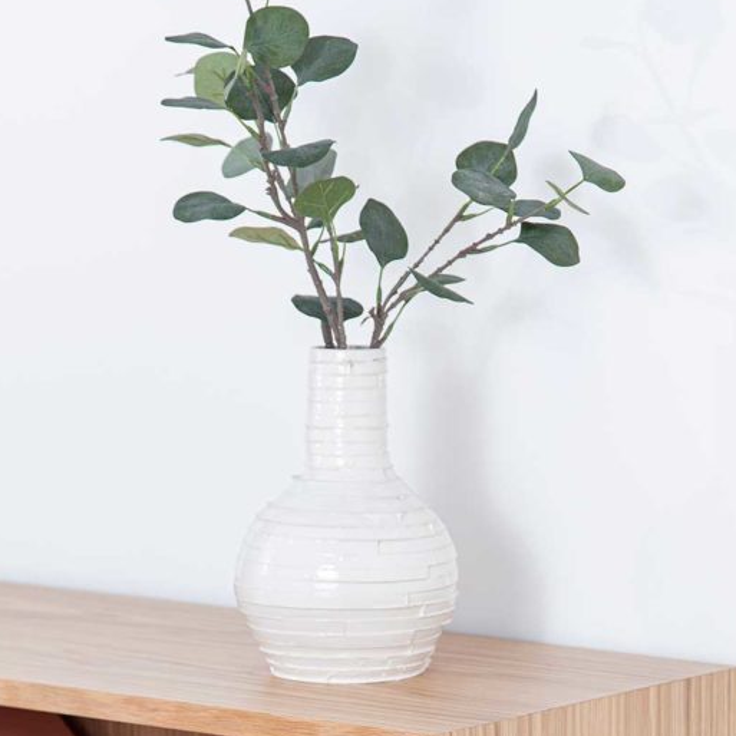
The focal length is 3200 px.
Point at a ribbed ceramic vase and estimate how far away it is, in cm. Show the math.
Pixel: (346, 544)
Edges: (346, 680), (350, 349)
Size in the image = sqrt((350 - 346)**2 + (680 - 349)**2) = 331 px
True size ~ 22.0 cm
Distance from the camera = focal length * true size / size in the image = 3200 * 22.0 / 331 = 212.7 cm
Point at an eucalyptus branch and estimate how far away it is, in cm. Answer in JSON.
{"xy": [314, 162], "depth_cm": 213.5}
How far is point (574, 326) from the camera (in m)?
2.298
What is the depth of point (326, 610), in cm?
210.1
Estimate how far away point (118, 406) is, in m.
2.594
